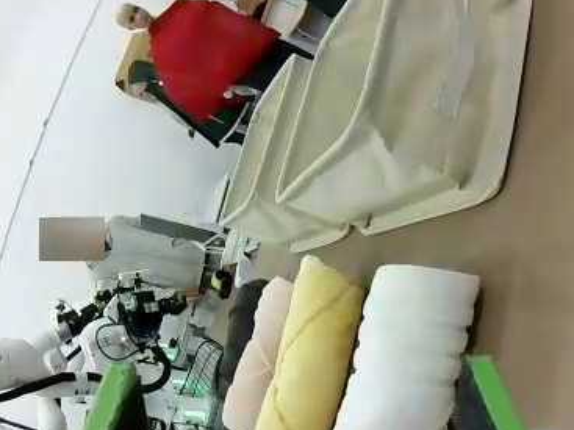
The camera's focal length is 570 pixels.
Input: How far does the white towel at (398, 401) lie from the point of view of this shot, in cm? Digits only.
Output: 36.5
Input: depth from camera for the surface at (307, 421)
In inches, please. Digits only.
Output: 22.0
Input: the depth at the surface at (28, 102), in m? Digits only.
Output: 4.583
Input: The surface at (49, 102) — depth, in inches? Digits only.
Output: 183.0
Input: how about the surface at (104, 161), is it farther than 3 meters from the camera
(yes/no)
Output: yes
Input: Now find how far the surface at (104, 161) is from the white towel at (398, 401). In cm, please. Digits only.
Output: 483.8
